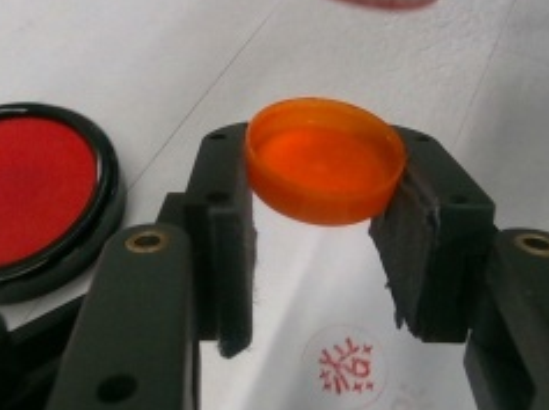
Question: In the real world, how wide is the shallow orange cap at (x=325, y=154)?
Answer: Roughly 25 millimeters.

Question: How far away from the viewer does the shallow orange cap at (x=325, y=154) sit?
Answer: 81 millimeters, roughly.

